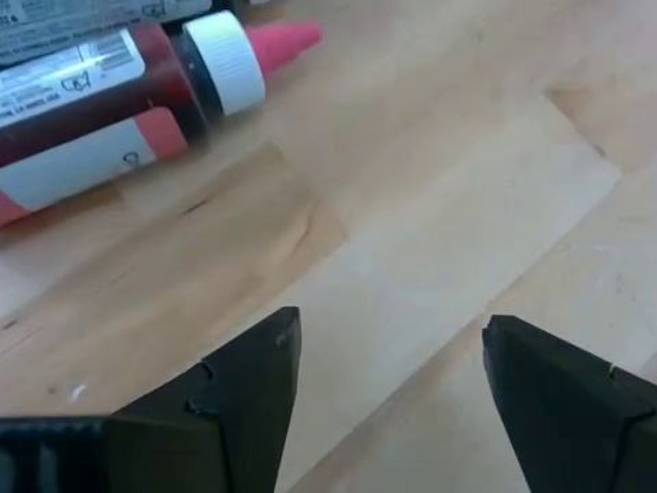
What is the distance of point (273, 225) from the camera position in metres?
0.14

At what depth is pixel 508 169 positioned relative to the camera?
151 millimetres

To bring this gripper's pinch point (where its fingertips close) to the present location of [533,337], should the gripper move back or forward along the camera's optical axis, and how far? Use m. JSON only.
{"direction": "back", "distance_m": 0.022}

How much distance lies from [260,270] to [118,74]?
0.06 m

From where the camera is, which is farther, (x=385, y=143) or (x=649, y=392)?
(x=385, y=143)

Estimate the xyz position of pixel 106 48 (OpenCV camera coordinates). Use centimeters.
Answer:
(-5.8, -5.1, 11.8)

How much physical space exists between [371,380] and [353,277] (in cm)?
3.1

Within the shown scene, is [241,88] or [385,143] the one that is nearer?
[241,88]

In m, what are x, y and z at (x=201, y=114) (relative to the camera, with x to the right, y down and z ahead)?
(-0.036, -0.037, 0.127)

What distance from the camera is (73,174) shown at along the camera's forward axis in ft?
0.40

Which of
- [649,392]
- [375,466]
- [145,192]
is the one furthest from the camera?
[145,192]

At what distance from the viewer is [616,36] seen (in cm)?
17.2

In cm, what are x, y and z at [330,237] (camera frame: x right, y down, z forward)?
(0.1, -0.3, 14.1)

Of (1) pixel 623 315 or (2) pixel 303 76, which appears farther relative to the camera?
(2) pixel 303 76

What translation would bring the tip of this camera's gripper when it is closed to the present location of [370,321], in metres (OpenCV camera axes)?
(-0.004, 0.002, 0.025)

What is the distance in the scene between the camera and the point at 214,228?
140mm

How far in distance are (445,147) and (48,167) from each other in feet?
0.39

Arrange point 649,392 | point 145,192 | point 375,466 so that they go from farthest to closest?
point 145,192 > point 375,466 > point 649,392

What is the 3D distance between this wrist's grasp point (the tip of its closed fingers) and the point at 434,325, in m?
0.03

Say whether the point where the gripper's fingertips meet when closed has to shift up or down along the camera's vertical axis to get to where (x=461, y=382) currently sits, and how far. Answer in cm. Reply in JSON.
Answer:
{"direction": "down", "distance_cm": 2.0}

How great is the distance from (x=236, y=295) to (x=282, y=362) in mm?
51

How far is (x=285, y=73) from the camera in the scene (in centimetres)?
15.9

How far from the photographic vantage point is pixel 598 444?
0.205ft

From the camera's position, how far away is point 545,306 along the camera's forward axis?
0.14 m

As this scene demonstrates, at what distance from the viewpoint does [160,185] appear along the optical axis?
0.14 m

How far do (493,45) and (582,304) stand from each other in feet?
0.34
